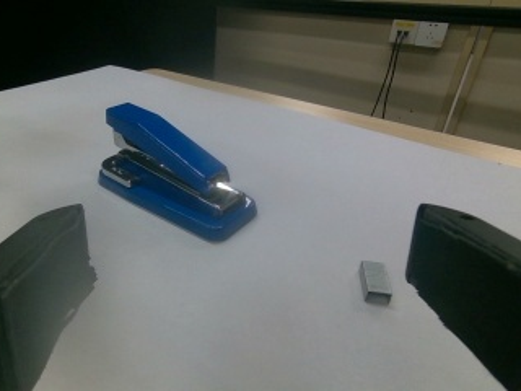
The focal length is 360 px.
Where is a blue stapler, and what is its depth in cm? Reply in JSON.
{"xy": [161, 173], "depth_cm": 26.5}
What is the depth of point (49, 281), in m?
0.07
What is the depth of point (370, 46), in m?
1.32
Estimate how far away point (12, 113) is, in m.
0.44
